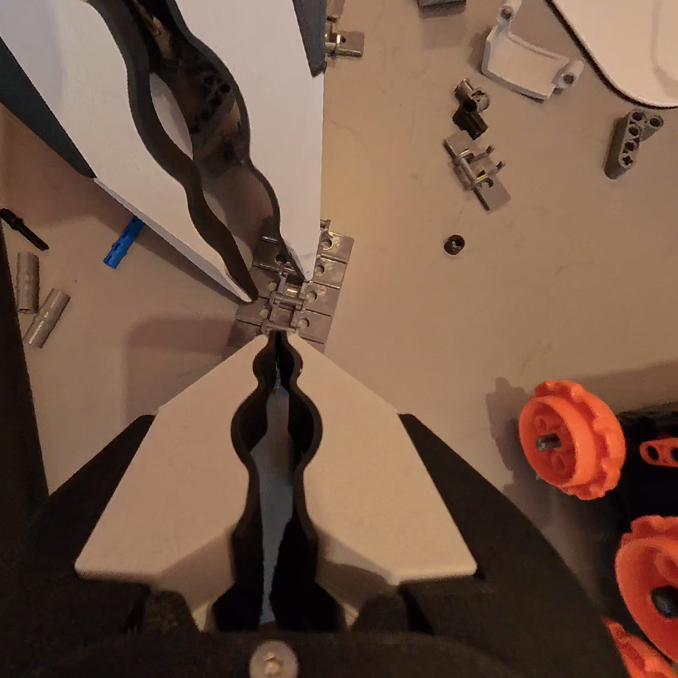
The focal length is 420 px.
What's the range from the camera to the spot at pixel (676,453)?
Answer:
14.4 centimetres
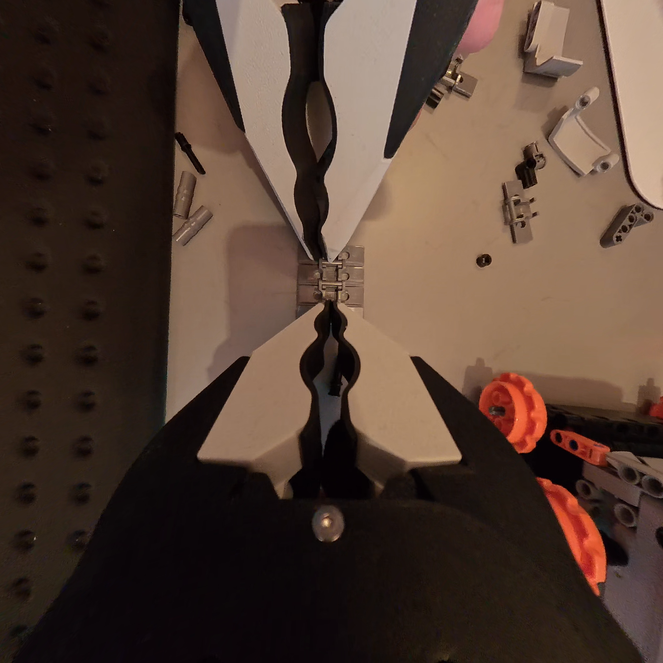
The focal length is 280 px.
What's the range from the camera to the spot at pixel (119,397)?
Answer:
13.5 centimetres
